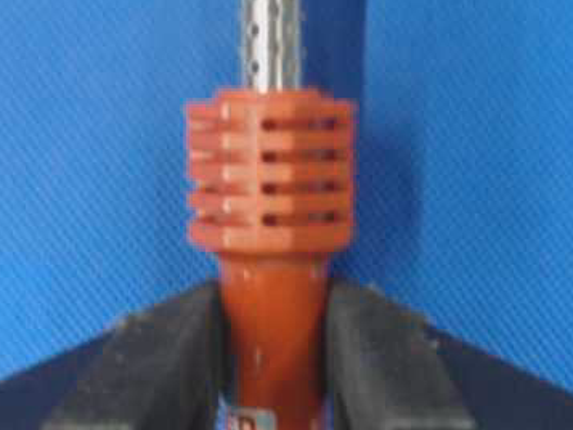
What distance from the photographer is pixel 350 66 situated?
166mm

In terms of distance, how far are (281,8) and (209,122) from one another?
0.77 inches

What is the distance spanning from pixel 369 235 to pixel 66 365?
7.1 centimetres

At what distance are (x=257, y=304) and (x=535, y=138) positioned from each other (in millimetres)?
53

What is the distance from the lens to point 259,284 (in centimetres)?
15.2

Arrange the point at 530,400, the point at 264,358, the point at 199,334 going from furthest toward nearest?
the point at 264,358 > the point at 199,334 > the point at 530,400

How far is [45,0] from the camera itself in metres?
0.163

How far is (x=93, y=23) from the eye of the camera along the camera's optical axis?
0.163 meters

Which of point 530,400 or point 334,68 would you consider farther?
point 334,68

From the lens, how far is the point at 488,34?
0.167 meters

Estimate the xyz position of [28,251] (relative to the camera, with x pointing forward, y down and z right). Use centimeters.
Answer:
(16.4, 0.6, -4.1)

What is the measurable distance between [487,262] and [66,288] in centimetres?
6.7

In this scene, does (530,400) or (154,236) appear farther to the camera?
(154,236)

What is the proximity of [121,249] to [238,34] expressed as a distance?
38 millimetres

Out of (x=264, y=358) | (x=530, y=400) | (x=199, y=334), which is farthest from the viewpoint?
(x=264, y=358)

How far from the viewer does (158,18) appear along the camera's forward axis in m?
0.163

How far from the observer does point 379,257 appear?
0.167m

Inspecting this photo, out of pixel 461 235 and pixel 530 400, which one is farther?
pixel 461 235

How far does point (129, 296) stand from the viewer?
0.165 metres

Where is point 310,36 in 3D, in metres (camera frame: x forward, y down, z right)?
(0.165, -0.028, 0.004)

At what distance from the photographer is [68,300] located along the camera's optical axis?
0.165 metres

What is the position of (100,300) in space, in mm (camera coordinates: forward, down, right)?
(165, 14, -30)
